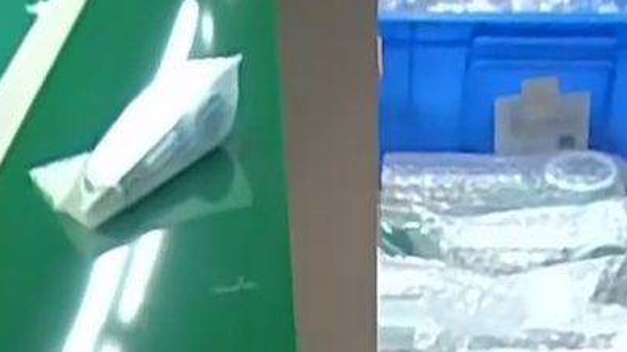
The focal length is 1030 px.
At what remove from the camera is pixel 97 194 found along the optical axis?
2.754ft

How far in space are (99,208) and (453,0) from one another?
41.6 centimetres

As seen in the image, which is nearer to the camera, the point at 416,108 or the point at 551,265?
the point at 551,265

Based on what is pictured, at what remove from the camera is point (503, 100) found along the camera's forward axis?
87.3 cm

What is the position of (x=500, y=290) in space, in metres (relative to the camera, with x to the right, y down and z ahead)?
(0.120, 0.073, 0.650)

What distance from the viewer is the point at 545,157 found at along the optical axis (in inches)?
32.75

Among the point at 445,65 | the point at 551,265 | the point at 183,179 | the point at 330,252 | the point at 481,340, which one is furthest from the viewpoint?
the point at 183,179

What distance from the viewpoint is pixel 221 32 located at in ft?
5.046

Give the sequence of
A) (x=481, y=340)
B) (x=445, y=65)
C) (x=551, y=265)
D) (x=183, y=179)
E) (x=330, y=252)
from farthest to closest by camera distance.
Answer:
(x=183, y=179) → (x=445, y=65) → (x=551, y=265) → (x=481, y=340) → (x=330, y=252)

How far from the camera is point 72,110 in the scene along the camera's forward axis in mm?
1389

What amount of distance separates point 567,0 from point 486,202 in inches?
16.20

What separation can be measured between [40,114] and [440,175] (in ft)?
2.391

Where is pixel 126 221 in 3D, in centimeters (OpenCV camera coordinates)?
(-16.1, 4.0, 89.7)

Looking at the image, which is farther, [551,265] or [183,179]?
[183,179]

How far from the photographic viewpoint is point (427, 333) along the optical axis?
625 mm

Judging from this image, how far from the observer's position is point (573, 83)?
0.842 metres

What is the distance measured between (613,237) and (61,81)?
0.851 metres

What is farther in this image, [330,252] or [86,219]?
[86,219]

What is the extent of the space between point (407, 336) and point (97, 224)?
0.305 metres

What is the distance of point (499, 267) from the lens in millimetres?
742

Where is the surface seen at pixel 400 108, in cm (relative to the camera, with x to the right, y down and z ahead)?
(7.5, -5.7, 88.0)

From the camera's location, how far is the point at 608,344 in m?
0.623

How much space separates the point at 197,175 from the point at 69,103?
49.0 cm
